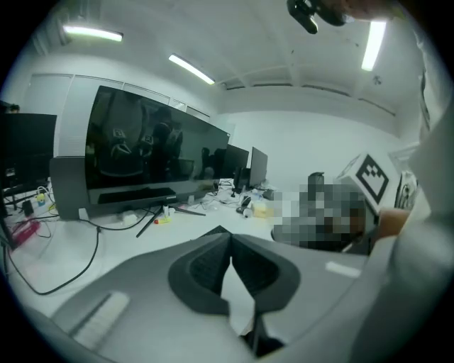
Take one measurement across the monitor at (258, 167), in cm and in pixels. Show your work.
Actual size ≈ 37.8 cm
Edges: (257, 185), (260, 151)
Size in the image = √((260 - 257)² + (185 - 151)²) = 34 px
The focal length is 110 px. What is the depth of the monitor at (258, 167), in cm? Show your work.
Depth = focal length · actual size / size in the image = 110 · 37.8 / 34 = 122.3 cm
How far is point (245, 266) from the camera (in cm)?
8.2
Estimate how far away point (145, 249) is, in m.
0.26
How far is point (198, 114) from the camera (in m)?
3.02
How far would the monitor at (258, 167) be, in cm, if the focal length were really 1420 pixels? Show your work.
Depth = focal length · actual size / size in the image = 1420 · 37.8 / 34 = 1578.7 cm
